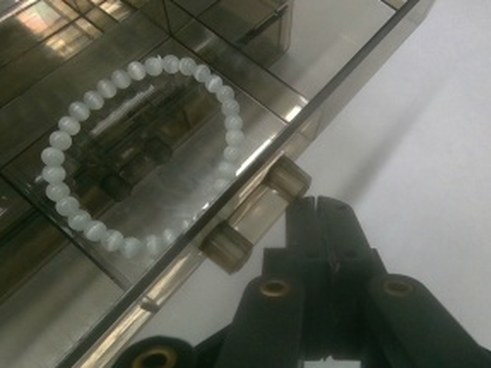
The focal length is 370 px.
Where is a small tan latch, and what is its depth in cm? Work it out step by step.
Pixel: (230, 242)
Opposite edges: (215, 260), (300, 169)
Size in the image = sqrt((300 - 215)^2 + (260 - 169)^2) = 125 px
Physical size: about 3.2 cm
Distance = focal length * physical size / size in the image = 370 * 3.2 / 125 = 9.5 cm
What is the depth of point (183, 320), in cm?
16.6
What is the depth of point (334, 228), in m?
0.093
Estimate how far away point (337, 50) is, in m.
0.231
